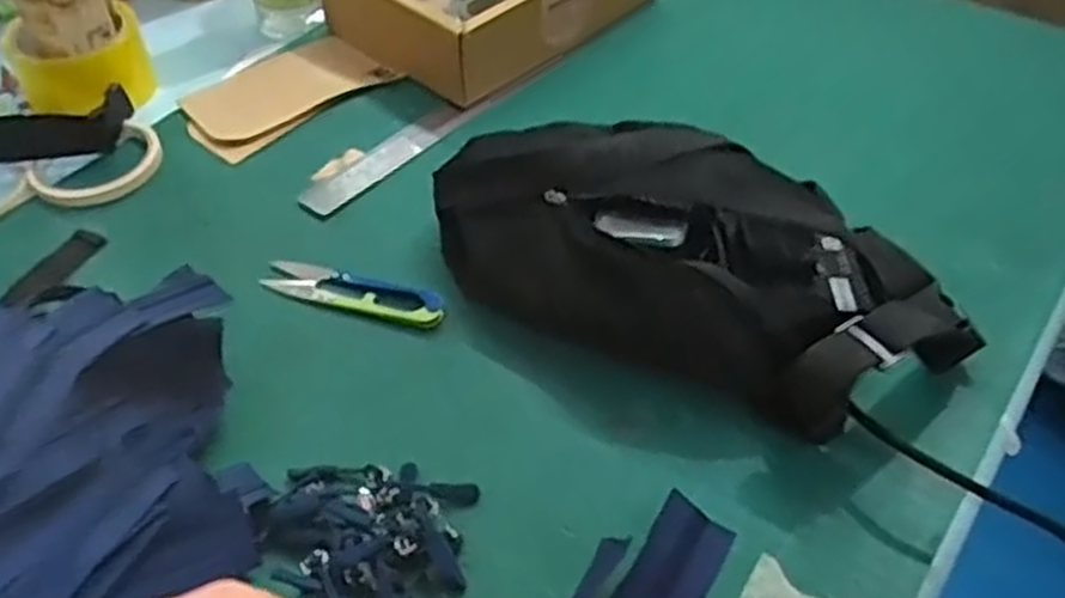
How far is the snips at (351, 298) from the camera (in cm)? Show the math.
Edge pixels: (262, 279), (442, 320)
Physical span ~ 11.4 cm
Apparent span = sqrt((442 - 262)**2 + (320 - 279)**2) = 185 px
Focal length ~ 920 px
Depth = focal length * physical span / apparent span = 920 * 11.4 / 185 = 56.7 cm
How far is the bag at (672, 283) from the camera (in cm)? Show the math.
Edge pixels: (459, 148), (964, 360)
Physical span ~ 31.8 cm
Apparent span = sqrt((964 - 459)**2 + (360 - 148)**2) = 548 px
Depth = focal length * physical span / apparent span = 920 * 31.8 / 548 = 53.4 cm
